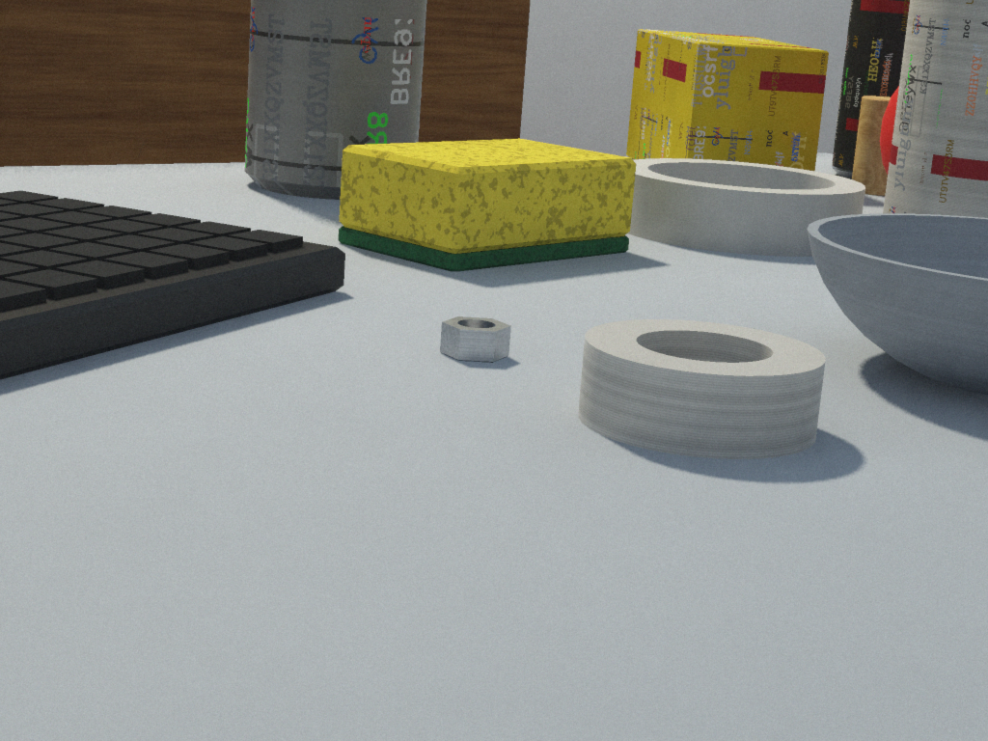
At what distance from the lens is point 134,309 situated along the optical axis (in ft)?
1.42

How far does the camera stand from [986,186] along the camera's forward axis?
2.057ft

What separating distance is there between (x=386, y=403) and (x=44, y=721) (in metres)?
0.18

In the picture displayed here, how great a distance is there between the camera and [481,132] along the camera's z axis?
1.28 m

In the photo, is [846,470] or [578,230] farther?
[578,230]

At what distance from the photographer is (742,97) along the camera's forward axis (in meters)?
0.83

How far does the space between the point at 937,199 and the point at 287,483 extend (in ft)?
1.23

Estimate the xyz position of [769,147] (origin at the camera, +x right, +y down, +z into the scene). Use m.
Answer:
(0.135, -0.110, 0.835)

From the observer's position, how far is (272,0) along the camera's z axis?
69.2 centimetres

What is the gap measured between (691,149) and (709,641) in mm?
579

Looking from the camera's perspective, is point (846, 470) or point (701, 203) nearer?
point (846, 470)

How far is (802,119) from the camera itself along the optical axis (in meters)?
0.83

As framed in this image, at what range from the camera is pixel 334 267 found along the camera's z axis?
516 mm

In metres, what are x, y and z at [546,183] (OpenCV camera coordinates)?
(0.018, -0.065, 0.590)

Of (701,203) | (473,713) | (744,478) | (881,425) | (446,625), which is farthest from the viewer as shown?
(701,203)

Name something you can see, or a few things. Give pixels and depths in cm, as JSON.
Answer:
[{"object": "sponge", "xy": [484, 202], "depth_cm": 57.0}]

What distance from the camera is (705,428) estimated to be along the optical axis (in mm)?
373

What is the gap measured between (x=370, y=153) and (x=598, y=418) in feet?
0.75
